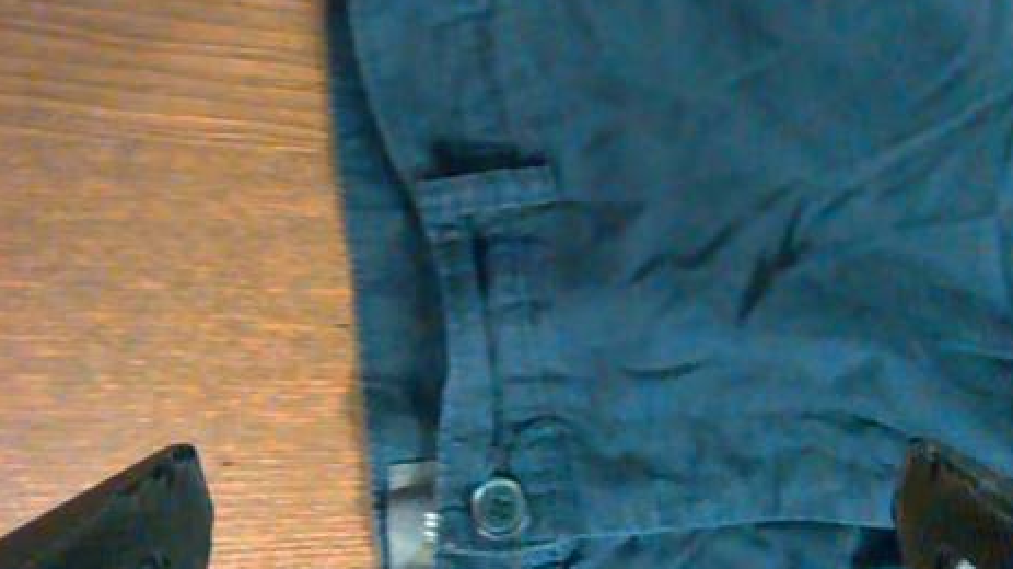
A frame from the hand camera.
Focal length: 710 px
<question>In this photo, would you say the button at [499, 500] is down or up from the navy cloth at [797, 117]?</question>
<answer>Down</answer>
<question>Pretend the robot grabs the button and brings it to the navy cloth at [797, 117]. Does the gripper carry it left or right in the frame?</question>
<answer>Right</answer>
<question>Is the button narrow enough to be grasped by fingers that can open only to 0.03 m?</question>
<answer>Yes</answer>
